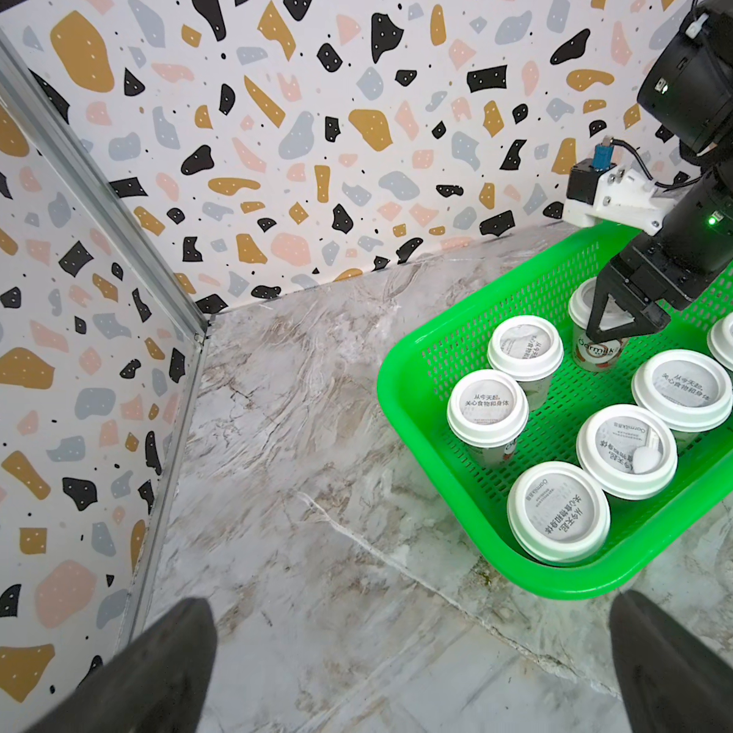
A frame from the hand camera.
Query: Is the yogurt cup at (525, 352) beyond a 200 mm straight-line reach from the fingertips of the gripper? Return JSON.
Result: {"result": true}
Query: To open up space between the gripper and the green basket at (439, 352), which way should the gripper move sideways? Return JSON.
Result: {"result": "left"}
